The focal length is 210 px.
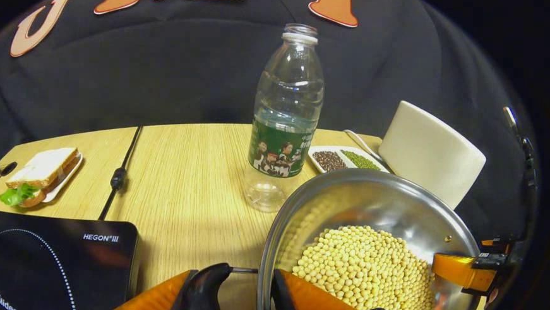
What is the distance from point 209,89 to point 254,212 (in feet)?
1.061

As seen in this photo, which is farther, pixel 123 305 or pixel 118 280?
pixel 118 280

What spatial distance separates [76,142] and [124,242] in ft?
1.200

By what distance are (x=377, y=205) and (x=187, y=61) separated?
1.452 ft

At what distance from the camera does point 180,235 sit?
17.6 cm

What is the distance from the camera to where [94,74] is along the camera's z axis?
11.35 inches

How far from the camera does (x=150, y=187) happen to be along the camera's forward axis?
0.223 m

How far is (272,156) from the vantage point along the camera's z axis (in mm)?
195

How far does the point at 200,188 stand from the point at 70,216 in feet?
0.609

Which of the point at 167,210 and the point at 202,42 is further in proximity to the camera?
the point at 202,42

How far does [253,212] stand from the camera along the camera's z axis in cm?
23.2

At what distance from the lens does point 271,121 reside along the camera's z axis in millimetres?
179

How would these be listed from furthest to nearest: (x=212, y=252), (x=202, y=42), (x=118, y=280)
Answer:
(x=202, y=42) → (x=212, y=252) → (x=118, y=280)

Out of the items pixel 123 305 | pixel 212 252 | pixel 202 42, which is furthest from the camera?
pixel 202 42

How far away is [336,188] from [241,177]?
143 mm

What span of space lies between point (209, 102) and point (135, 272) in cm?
40.6

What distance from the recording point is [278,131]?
0.593 ft

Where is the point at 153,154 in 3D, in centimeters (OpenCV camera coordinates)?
(-19.5, -0.7, 28.7)

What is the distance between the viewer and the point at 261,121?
0.608ft

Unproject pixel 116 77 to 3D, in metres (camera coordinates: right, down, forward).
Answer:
(-0.328, -0.220, 0.318)

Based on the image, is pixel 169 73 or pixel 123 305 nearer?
pixel 123 305

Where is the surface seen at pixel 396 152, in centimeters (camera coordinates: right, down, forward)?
(26.0, -1.9, 37.3)

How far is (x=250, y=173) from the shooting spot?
0.222 metres
